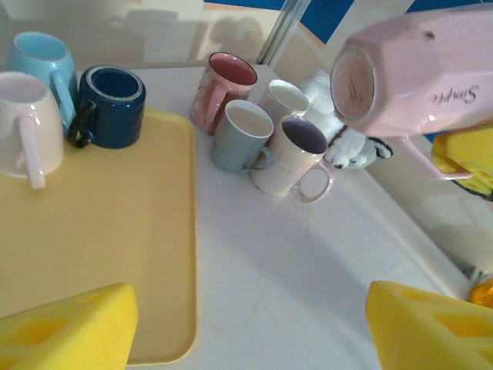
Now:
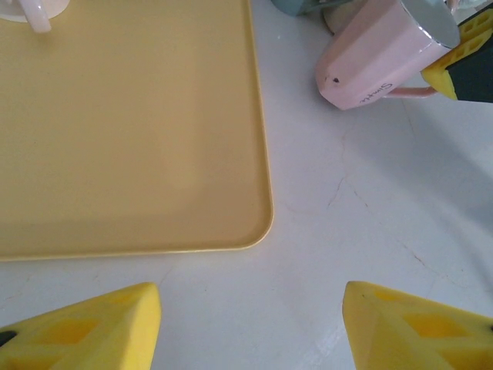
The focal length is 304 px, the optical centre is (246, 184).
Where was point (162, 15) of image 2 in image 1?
[129, 172]
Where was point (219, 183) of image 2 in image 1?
[157, 306]
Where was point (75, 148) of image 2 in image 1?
[44, 275]
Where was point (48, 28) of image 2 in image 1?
[43, 184]
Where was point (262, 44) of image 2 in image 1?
[203, 194]
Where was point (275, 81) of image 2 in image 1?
[210, 222]
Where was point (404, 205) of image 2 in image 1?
[308, 323]
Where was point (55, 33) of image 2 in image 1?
[46, 185]
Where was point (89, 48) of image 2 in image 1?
[70, 196]
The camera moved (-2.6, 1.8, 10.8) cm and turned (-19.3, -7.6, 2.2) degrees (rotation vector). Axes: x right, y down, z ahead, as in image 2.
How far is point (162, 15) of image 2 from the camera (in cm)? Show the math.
Same point in image 1: (129, 172)
Lens distortion: small
With the camera's turn undone = (129, 172) rotated by (19.3, 7.6, -2.2) degrees = (165, 71)
Disparity in y = 71 - 15 = 56 px
Pixels from centre = 71 - 184 = -113 px
Depth = (focal length × move down - pixels from centre × move ahead) / disparity = (304 × 1.8 - (-113) × 10.8) / 56 = (547.2 - (-1220.4)) / 56 = 1767.6 / 56 = 31.6 cm
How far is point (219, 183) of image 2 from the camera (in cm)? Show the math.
Same point in image 1: (157, 306)
Lens distortion: small
With the camera's turn undone = (157, 306) rotated by (19.3, 7.6, -2.2) degrees = (207, 198)
Disparity in y = 198 - 183 = 15 px
Pixels from centre = 198 - 184 = 14 px
Depth = (focal length × move down - pixels from centre × move ahead) / disparity = (304 × 1.8 - 14 × 10.8) / 15 = (547.2 - 151.2) / 15 = 396 / 15 = 26.4 cm
